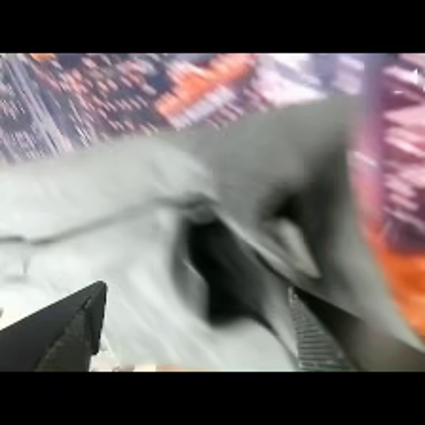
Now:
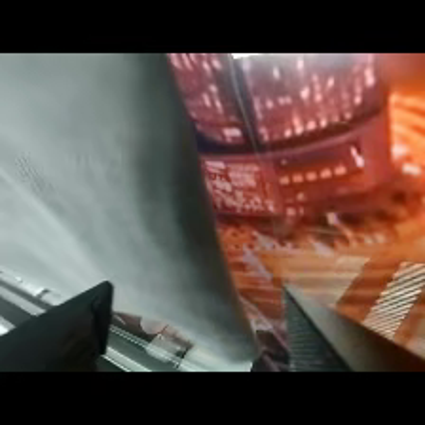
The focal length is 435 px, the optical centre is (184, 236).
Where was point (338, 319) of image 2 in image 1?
on the gripper
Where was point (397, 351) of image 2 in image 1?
on the gripper
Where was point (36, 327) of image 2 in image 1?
on the gripper
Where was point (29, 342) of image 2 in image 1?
on the gripper
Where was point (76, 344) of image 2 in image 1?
on the gripper
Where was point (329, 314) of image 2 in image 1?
on the gripper
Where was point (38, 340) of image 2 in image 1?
on the gripper
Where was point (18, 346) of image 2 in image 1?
on the gripper
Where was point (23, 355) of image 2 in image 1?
on the gripper
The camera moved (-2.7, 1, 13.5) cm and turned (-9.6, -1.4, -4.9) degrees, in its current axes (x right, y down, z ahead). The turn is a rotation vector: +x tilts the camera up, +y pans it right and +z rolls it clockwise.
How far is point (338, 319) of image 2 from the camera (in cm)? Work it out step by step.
In image 1: it moves with the camera, so can't triangulate
Estimated depth ≈ 13.1 cm
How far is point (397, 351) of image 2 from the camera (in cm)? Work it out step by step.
In image 1: it moves with the camera, so can't triangulate
Estimated depth ≈ 11.0 cm
